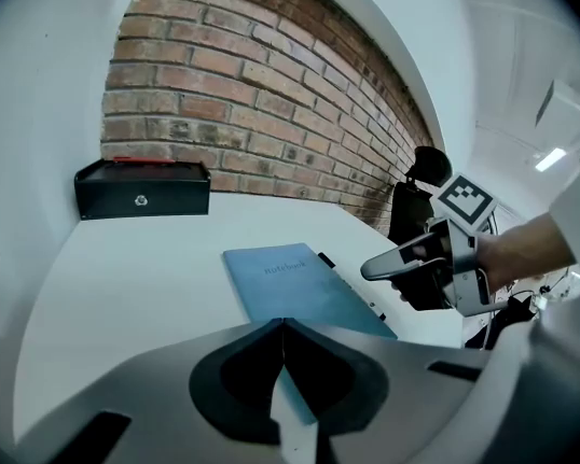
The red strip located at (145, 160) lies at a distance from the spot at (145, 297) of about 31.8 cm.
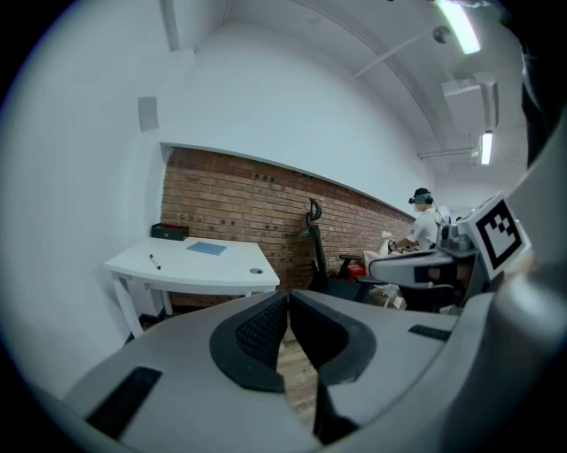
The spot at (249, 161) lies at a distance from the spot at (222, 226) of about 57.2 cm.
